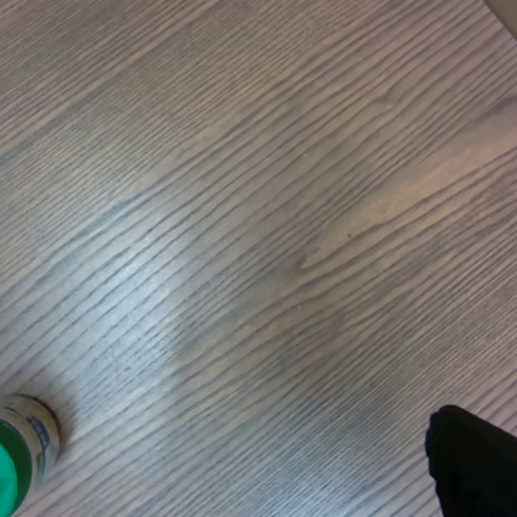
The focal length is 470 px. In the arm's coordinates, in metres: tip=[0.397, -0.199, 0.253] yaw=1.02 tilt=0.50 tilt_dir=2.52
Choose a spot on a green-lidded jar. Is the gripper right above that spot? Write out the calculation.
Green-lidded jar: at (10, 432)
Where the gripper would land: (193, 327)
Gap right in the picture ≈ -0.109 m
Gap up in the picture ≈ -0.058 m
Picture right, in the arm's axes = (cos(yaw), sin(yaw)) = (cos(1.02), sin(1.02)) = (0.523, 0.852)
Picture up, in the arm's axes = (-sin(yaw), cos(yaw)) = (-0.852, 0.523)
Move = gap right × picture right + gap up × picture up = -0.109 × (0.523, 0.852) + (-0.058) × (-0.852, 0.523) = (-0.008, -0.123) m
Target = tip + move = (0.397, -0.199) + (-0.008, -0.123) = (0.389, -0.322) m
Length of the move = √((-0.008)² + (-0.123)²) = 0.123 m
Lined up (within 0.02 m)? 0.123 ≥ 0.02, so no
